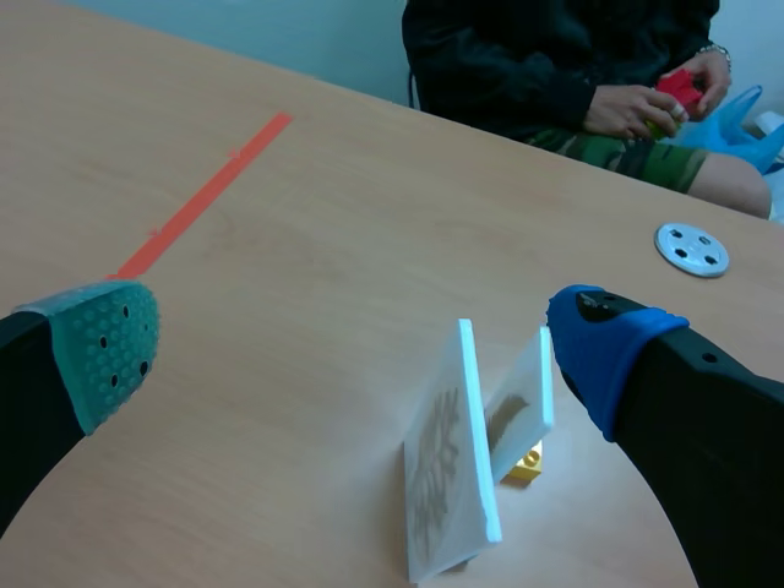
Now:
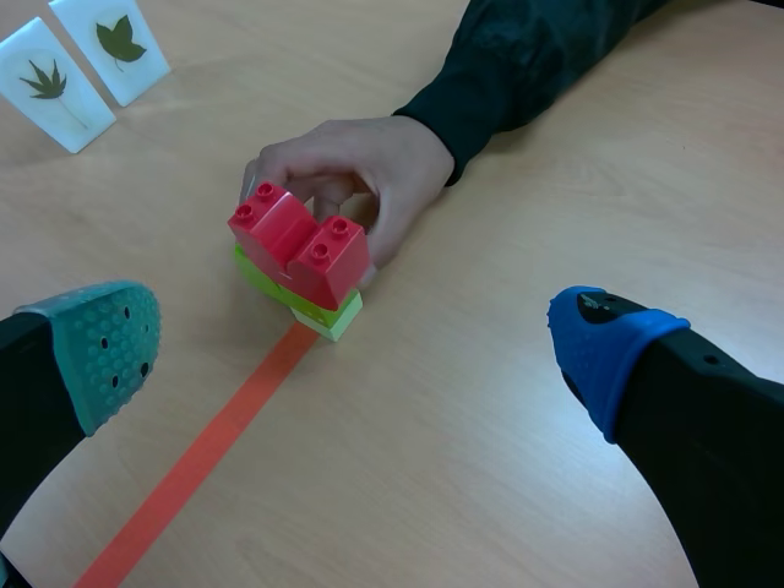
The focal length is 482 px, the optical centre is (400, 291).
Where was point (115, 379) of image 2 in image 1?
on the gripper
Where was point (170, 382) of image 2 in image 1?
out of view
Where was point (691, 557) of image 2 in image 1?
on the gripper
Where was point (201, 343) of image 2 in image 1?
out of view
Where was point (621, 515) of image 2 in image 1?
[284, 534]
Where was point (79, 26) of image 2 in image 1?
out of view
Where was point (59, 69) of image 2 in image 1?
out of view
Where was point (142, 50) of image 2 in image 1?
out of view
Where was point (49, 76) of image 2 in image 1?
out of view
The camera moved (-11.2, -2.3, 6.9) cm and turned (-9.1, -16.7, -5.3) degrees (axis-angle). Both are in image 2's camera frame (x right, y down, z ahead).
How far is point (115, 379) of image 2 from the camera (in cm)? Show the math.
Match in image 1: it moves with the camera, so can't triangulate
Depth by eye ≈ 9.8 cm
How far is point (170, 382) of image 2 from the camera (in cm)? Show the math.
Match in image 1: out of view, so can't triangulate
Depth by eye ≈ 31.2 cm
